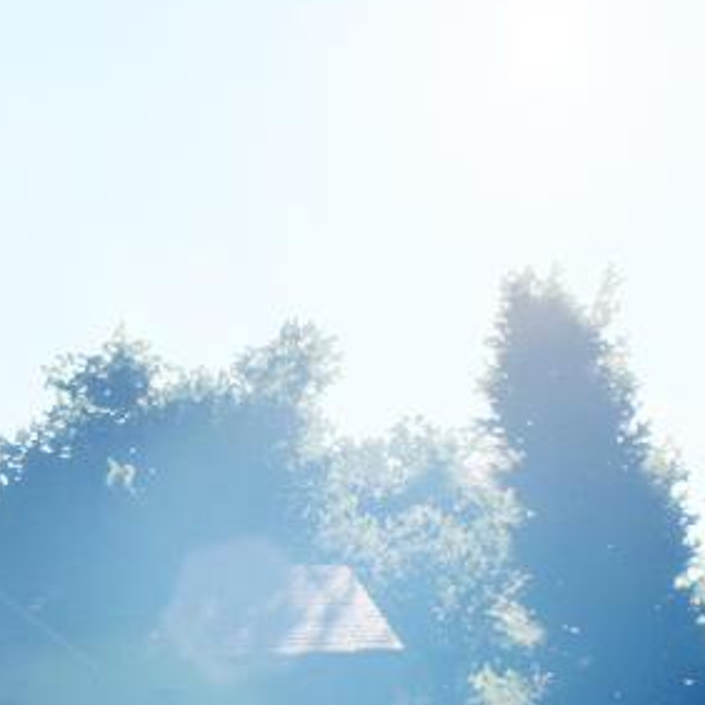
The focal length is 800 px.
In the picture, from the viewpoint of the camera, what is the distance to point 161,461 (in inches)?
1837

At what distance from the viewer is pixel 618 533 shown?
64.0 ft

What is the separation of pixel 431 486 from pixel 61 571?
126ft

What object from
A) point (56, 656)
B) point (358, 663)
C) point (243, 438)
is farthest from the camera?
point (243, 438)

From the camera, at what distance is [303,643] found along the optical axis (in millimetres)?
26036

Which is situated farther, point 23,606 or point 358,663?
point 358,663

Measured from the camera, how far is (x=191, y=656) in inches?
959

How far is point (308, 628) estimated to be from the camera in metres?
27.1

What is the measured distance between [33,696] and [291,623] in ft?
29.4

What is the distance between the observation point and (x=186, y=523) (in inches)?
1327

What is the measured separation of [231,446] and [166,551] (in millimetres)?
9408

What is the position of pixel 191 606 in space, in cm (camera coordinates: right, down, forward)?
(-591, 944, 2767)

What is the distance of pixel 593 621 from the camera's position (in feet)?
56.0

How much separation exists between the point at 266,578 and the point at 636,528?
54.4ft

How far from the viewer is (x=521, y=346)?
22.3 meters

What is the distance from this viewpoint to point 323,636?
87.6ft

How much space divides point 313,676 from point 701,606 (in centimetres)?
1322

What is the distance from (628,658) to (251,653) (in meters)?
12.6

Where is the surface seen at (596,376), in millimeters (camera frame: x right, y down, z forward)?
(6160, 879, 21002)

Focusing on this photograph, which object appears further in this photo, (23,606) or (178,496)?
(178,496)

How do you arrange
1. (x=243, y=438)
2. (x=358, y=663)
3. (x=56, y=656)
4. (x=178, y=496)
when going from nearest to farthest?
(x=56, y=656), (x=358, y=663), (x=178, y=496), (x=243, y=438)

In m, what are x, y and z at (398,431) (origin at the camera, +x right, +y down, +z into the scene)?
(3.69, 7.31, 66.83)
